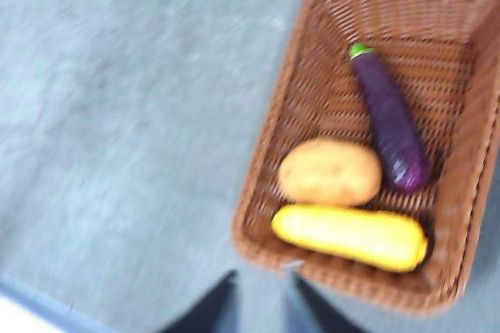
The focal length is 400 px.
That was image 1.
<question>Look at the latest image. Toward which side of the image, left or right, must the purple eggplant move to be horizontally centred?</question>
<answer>left</answer>
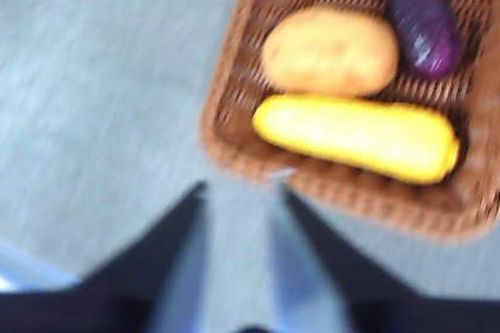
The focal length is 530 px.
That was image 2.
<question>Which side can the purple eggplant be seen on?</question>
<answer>right</answer>
